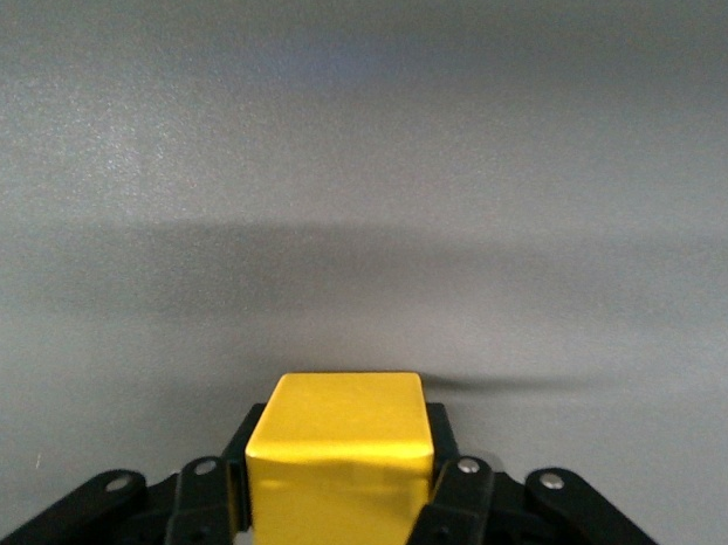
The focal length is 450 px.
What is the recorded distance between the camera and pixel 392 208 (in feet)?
0.499

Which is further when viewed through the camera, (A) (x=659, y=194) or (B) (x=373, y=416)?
(A) (x=659, y=194)

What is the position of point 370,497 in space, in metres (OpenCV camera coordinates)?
(0.002, 0.057, 0.115)

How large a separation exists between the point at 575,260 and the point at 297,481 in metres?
0.114

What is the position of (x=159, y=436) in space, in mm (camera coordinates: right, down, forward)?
(-76, 61, 167)

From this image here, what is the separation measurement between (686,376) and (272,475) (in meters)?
0.149

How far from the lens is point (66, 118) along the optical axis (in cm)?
14.8

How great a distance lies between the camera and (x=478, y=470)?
0.112 metres

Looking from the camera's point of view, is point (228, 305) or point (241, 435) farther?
point (228, 305)

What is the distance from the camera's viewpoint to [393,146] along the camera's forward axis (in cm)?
14.9

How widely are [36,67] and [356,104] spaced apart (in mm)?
103

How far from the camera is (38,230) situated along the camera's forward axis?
0.506 feet

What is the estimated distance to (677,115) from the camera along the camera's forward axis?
0.480 ft

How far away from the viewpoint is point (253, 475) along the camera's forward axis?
11.3 cm

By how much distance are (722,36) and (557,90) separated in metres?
0.054

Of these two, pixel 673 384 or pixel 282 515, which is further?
pixel 673 384

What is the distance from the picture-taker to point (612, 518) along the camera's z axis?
0.094 meters

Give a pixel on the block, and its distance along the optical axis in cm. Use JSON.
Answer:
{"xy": [340, 460], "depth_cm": 11.2}
